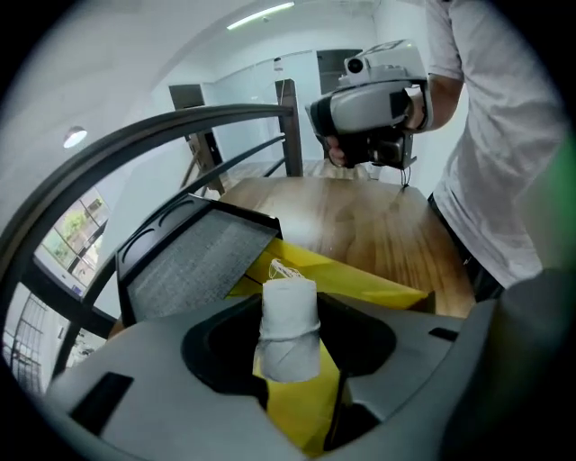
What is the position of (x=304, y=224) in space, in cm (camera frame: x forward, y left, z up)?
(27.6, -3.6, 1.2)

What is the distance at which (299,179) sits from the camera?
16.51 inches

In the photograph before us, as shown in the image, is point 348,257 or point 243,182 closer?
point 348,257

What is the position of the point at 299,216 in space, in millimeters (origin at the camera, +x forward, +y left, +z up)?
(295, -27, 31)

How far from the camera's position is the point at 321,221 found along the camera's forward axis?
27.6 centimetres

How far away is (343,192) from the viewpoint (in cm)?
34.1

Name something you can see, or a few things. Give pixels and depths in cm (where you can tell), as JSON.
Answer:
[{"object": "open yellow box", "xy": [360, 284]}, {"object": "dark metal railing", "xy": [179, 122], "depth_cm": 25.8}, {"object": "white wrapped roll", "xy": [288, 338]}, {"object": "wooden table", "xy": [379, 225], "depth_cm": 24.3}]

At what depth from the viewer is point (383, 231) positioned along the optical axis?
9.06 inches

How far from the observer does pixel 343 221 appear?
264 millimetres

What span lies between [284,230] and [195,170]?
247.1 cm

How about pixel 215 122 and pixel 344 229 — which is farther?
pixel 215 122

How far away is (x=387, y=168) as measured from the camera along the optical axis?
1533 millimetres

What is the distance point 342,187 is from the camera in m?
0.356

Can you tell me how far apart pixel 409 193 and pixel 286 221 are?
0.365 m

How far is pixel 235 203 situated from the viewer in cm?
38.1

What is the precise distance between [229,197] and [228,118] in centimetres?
35.7

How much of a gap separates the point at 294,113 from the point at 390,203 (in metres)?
1.366

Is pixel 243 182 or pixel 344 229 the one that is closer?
pixel 344 229
